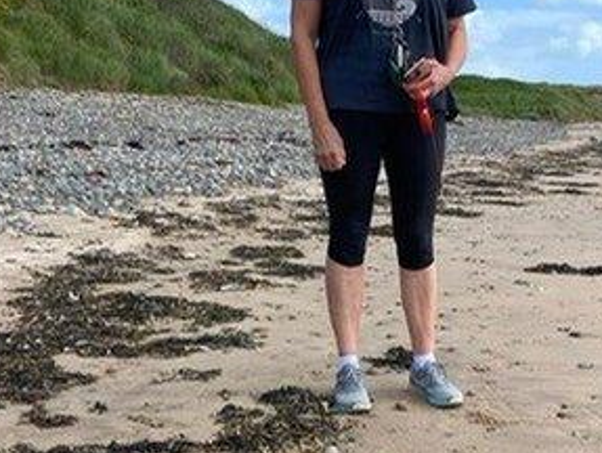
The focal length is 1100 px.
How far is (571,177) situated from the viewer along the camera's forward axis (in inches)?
639

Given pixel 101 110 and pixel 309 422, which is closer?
pixel 309 422

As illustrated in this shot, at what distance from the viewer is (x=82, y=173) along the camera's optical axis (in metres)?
11.1

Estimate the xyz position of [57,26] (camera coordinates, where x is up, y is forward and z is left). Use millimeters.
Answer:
(5024, 28733, 6108)

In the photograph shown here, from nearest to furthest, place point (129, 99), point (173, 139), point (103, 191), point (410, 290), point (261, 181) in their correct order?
point (410, 290), point (103, 191), point (261, 181), point (173, 139), point (129, 99)

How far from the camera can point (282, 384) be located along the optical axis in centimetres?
447

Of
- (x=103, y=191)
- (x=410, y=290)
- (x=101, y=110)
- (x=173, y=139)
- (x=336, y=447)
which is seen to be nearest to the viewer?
(x=336, y=447)

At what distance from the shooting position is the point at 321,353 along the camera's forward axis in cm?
500

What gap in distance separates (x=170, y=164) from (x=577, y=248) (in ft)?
19.1

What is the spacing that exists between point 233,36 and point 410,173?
3484 centimetres

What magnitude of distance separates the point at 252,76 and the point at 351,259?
31.8 meters

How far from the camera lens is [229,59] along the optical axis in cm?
3583

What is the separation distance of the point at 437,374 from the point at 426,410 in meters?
0.18

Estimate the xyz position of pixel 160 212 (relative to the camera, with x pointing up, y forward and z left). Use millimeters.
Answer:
(109, 9386, 1174)

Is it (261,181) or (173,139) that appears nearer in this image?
(261,181)

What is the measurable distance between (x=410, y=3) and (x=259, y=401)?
1609 millimetres

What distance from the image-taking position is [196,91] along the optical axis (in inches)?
1266

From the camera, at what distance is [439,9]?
4214mm

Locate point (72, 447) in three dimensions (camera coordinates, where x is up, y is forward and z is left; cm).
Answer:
(-74, 371, 76)

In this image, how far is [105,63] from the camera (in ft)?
93.0

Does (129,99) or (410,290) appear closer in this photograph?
(410,290)

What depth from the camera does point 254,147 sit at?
1674cm

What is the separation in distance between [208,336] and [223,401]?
1053 mm
